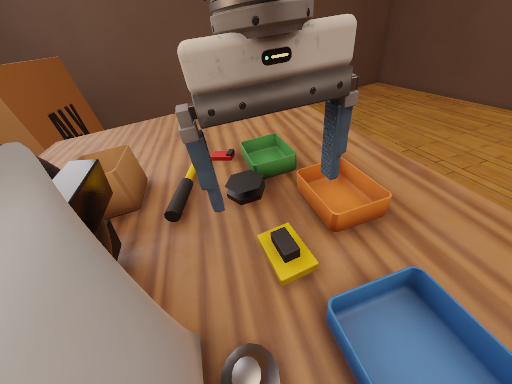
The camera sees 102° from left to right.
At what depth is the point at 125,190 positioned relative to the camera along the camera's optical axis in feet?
1.207

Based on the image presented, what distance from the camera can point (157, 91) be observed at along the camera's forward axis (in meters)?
2.176

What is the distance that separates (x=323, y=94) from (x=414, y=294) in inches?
8.50

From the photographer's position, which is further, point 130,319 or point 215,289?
point 215,289

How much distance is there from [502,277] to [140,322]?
0.330 meters

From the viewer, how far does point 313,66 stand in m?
0.134

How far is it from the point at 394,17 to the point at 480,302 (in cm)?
327.6

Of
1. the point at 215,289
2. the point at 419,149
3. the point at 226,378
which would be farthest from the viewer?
the point at 419,149

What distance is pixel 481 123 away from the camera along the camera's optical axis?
159.1 cm

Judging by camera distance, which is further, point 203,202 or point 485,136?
point 485,136

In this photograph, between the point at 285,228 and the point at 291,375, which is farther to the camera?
the point at 285,228

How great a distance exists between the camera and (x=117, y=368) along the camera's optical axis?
71 millimetres

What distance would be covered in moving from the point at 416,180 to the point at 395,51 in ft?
9.849

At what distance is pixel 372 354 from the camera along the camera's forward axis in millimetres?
181

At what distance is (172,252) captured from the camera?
30.6cm

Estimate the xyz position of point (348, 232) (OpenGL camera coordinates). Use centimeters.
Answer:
(12.7, -5.6, -28.7)

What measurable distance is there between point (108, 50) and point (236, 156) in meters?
2.242

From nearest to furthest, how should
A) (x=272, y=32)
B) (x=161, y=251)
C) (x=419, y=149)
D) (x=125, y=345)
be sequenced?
(x=125, y=345), (x=272, y=32), (x=161, y=251), (x=419, y=149)

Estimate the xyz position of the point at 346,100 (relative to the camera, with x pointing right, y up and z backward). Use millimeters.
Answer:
(72, 73, -165)

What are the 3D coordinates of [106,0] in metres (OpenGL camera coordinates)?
(-1.233, 1.580, -1.719)

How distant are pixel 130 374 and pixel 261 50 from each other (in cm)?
16.2

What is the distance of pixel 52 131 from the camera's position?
1251mm

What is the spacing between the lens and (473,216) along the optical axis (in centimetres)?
27.6
